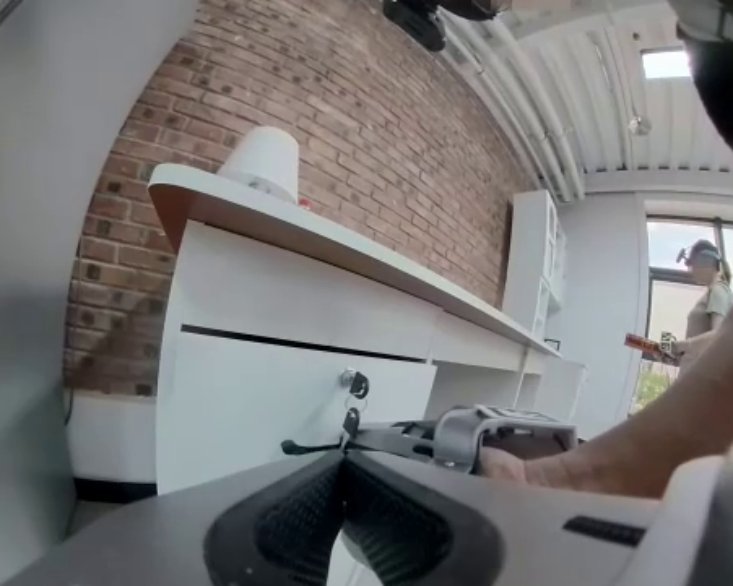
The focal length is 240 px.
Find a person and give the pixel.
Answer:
(706, 302)

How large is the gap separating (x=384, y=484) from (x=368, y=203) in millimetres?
973

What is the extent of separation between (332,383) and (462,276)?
1306 millimetres

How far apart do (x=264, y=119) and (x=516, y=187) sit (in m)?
2.042

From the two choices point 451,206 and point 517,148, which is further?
point 517,148

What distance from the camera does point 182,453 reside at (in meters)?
0.143

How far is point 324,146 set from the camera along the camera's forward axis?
823 millimetres

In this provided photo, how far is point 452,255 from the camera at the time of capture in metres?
1.325

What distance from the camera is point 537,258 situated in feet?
5.009

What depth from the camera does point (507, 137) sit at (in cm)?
189.8

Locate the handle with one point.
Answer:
(306, 445)

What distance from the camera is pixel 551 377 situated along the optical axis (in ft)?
4.089

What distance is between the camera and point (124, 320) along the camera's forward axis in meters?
0.456

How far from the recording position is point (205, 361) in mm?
162

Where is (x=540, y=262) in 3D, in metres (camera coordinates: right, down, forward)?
(1.149, -0.235, 1.506)

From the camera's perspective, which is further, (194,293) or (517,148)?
(517,148)

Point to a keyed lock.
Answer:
(355,383)

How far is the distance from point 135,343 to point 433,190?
1.334m

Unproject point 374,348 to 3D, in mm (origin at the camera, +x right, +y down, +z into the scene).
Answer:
(10, 61, 271)

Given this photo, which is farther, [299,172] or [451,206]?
[451,206]
